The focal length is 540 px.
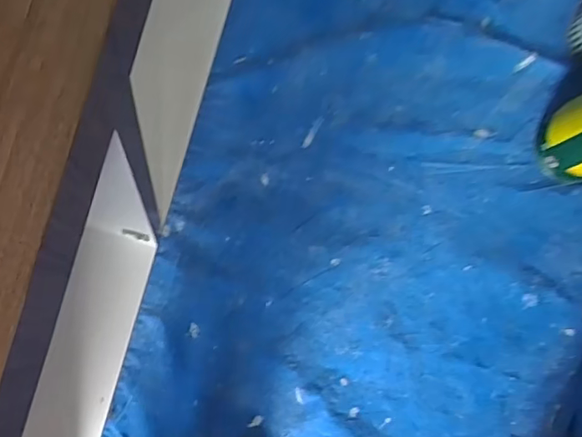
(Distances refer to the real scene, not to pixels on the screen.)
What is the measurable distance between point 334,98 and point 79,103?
910 millimetres

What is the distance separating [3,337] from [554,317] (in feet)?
3.806

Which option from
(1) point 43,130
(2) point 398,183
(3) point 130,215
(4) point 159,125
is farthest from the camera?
(2) point 398,183

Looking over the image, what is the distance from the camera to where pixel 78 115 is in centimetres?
31.6

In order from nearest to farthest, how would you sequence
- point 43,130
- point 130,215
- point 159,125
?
point 43,130 < point 130,215 < point 159,125

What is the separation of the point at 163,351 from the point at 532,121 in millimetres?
894

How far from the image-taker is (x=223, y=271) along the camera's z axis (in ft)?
3.514

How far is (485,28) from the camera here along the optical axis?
1.262 meters

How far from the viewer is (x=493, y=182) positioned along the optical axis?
1.214 meters

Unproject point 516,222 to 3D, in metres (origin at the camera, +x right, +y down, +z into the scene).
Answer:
(0.454, 0.022, 1.209)

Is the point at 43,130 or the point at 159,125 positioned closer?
the point at 43,130

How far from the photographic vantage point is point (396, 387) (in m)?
1.110

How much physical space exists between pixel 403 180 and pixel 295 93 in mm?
285

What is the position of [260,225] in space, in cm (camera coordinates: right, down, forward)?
(-6.9, 2.0, 109.7)

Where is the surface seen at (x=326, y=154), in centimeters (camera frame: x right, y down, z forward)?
(6.2, -11.9, 116.4)

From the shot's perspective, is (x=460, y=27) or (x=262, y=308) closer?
(x=262, y=308)

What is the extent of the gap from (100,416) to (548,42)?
118.6 cm

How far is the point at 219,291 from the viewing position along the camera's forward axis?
3.469ft

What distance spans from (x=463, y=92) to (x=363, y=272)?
1.402ft

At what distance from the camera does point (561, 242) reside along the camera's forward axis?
1.213 m

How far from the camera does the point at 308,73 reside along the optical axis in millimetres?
1178

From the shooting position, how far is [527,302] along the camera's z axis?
1.183 meters

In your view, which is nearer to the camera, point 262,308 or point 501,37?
point 262,308
